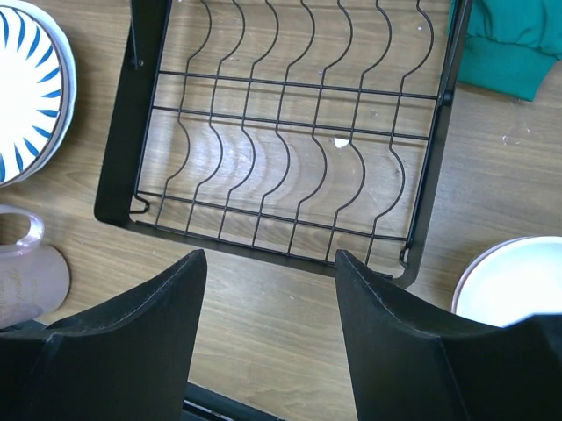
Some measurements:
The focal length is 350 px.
how far r the fingers from the mug
Measure in cm. I estimate 33.6 cm.
What is the current distance between the fingertips and the blue-striped plate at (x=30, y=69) (cm)? I'd put it at 39.6 cm.
